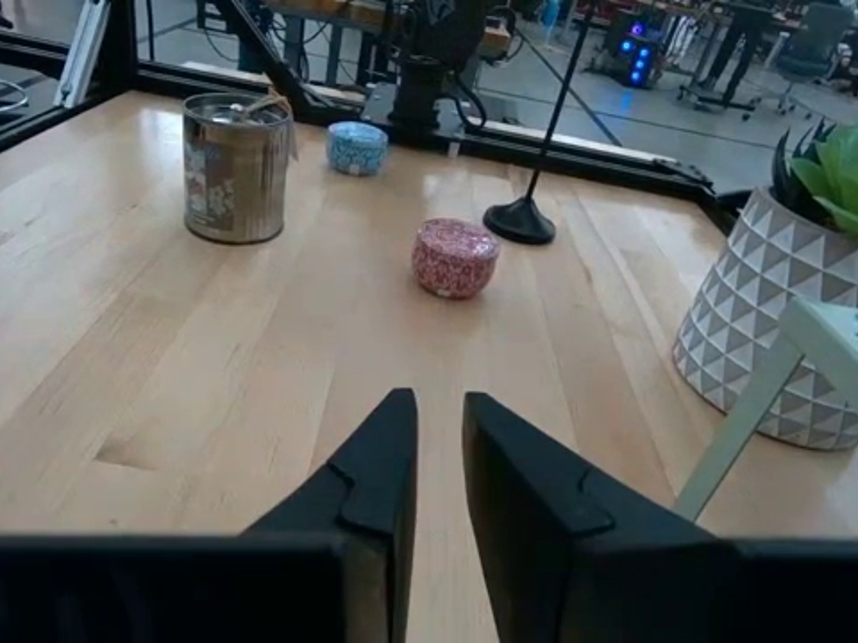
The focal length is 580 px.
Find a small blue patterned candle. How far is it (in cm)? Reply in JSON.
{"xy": [360, 141], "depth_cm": 57.3}
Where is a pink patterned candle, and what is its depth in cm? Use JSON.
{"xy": [458, 247], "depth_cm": 41.1}
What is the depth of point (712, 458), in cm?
23.7
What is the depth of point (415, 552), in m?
0.250
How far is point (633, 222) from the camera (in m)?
0.624
